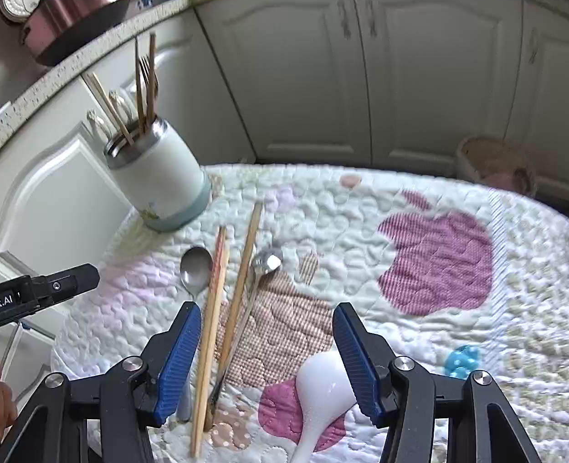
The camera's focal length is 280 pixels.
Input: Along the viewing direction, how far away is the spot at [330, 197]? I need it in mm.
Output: approximately 310 mm
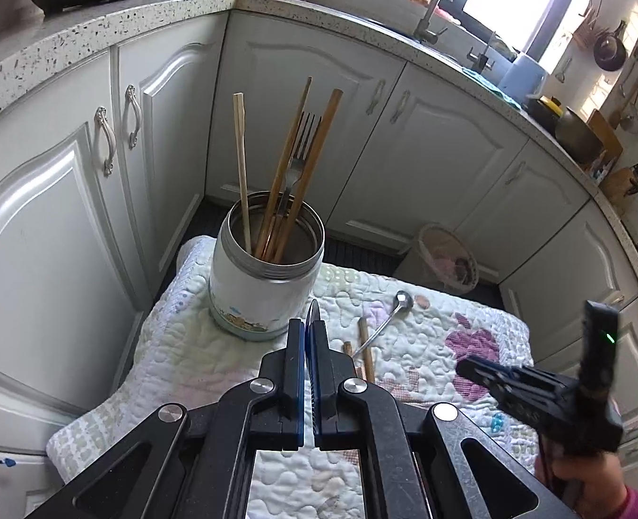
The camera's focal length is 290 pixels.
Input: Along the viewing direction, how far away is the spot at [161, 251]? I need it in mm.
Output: approximately 689 mm
